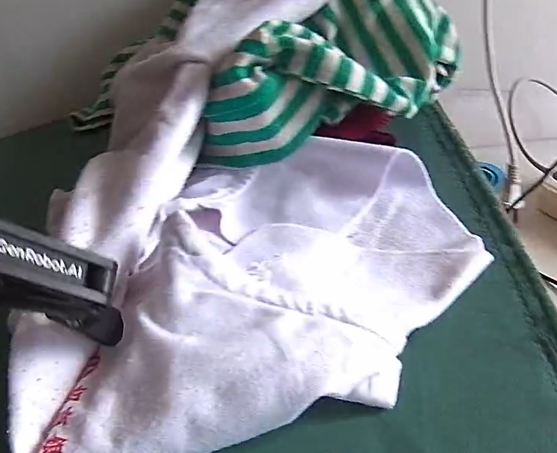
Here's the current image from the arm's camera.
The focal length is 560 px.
Which of the spot at (x=488, y=80) and the striped garment at pixel (x=331, y=67) is at the greater distance from the camera?
[A] the spot at (x=488, y=80)
[B] the striped garment at pixel (x=331, y=67)
[A] the spot at (x=488, y=80)
Which of the spot at (x=435, y=309) and the spot at (x=433, y=438) is at the greater distance from the camera?
[A] the spot at (x=435, y=309)
[B] the spot at (x=433, y=438)
[A] the spot at (x=435, y=309)
Which of the spot at (x=269, y=142) and the spot at (x=547, y=352) is at the greater distance from the camera?
[A] the spot at (x=269, y=142)
[B] the spot at (x=547, y=352)
[A] the spot at (x=269, y=142)
Say the depth of the spot at (x=30, y=189).
[A] 48.4 centimetres
[B] 24.0 centimetres
[A] 48.4 centimetres
Camera distance of the spot at (x=451, y=30)?
[A] 29.9 centimetres
[B] 42.9 centimetres
[B] 42.9 centimetres
